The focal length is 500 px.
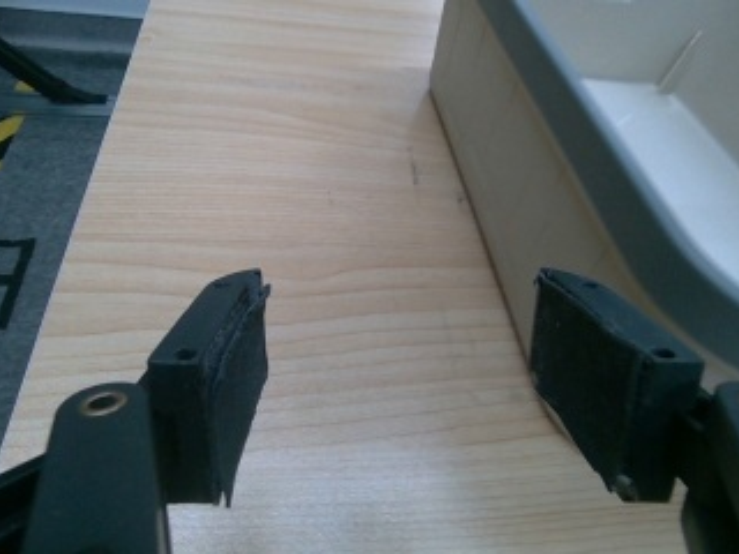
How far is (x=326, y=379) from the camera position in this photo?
17.4cm

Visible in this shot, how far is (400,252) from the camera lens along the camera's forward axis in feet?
0.713

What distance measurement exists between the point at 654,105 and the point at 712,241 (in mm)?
122

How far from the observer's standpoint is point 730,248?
25.4cm

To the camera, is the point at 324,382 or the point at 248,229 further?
the point at 248,229

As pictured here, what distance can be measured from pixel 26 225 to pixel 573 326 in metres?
1.096

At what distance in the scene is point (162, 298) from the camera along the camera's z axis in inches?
7.22

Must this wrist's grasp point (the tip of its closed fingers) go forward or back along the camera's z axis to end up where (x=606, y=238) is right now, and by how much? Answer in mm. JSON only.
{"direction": "forward", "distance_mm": 19}

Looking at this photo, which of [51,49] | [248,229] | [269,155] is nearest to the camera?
[248,229]

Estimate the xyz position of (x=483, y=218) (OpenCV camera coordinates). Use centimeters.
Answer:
(5.0, -2.6, 22.4)

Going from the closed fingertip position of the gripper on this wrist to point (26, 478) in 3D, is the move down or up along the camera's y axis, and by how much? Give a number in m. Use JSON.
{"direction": "down", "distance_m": 0.017}

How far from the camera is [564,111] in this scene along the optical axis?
148 mm

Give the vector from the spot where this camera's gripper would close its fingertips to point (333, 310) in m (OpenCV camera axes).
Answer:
(-0.019, 0.005, 0.079)

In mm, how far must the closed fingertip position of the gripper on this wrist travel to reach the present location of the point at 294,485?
72

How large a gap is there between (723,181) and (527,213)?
18.2cm

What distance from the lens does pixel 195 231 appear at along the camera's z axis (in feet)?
0.675

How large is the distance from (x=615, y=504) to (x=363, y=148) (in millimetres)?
187

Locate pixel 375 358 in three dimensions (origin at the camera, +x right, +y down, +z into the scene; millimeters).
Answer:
(2, 30, 183)

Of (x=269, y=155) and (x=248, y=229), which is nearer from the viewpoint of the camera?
(x=248, y=229)

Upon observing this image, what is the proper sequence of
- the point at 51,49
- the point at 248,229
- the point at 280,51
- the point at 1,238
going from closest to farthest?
the point at 248,229
the point at 280,51
the point at 1,238
the point at 51,49

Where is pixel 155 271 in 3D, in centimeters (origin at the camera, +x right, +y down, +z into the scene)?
(-8.3, -0.2, 19.1)

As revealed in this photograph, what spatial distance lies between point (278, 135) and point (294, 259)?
83 millimetres

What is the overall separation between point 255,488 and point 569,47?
31.2cm

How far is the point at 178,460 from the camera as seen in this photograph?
7.1 cm

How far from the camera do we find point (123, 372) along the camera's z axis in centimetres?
16.4

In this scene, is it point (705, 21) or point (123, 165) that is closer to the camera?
point (123, 165)

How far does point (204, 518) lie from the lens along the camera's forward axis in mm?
142
